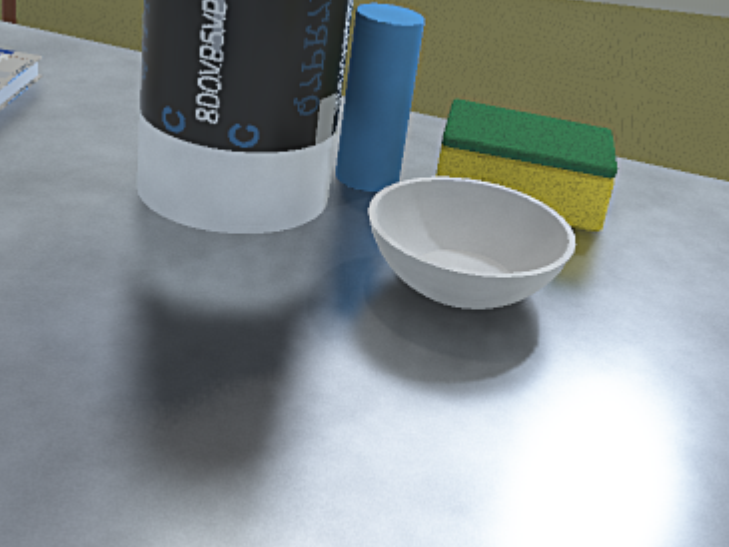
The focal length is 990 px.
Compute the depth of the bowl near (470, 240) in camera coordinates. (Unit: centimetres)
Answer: It's 46.6 cm away.
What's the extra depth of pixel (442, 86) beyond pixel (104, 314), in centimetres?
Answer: My estimate is 223.5 cm.
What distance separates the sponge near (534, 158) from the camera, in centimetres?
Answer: I'd estimate 49.1 cm.
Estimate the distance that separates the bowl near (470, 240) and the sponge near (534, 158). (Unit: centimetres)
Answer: The distance is about 6.0 cm.
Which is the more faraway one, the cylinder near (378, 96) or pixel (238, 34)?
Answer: My answer is the cylinder near (378, 96).
